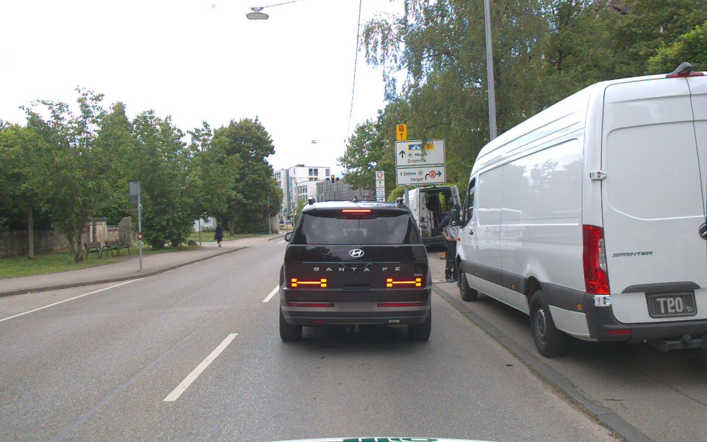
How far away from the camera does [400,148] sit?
24.2 metres

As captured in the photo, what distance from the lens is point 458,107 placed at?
70.1ft

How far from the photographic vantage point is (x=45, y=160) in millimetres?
22880

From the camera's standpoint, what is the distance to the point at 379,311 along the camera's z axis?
264 inches

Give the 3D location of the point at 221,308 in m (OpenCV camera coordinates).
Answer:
(-2.38, 1.49, 10.24)

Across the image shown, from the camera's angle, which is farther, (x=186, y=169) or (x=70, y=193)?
(x=186, y=169)

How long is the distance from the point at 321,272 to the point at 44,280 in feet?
46.2

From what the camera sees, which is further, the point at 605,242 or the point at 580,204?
the point at 580,204

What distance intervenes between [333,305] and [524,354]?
221cm

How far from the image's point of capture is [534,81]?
1951 centimetres

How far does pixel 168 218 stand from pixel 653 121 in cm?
3083

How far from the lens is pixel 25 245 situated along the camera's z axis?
3065 centimetres

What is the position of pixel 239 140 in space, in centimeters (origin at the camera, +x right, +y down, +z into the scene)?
(-1204, -738, 5983)

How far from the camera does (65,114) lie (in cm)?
2222

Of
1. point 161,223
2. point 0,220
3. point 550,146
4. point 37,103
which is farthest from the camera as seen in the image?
point 161,223

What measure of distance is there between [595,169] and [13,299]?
14010 millimetres

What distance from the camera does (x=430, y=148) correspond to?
23999 millimetres

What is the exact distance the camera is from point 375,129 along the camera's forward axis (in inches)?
2613

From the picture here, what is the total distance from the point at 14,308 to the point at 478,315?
979cm

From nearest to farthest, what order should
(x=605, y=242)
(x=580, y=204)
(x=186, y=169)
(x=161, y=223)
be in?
(x=605, y=242)
(x=580, y=204)
(x=161, y=223)
(x=186, y=169)

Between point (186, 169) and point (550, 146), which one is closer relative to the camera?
point (550, 146)

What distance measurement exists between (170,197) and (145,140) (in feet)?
10.9

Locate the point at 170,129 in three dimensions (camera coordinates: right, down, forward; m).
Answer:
(-10.40, -4.64, 32.75)
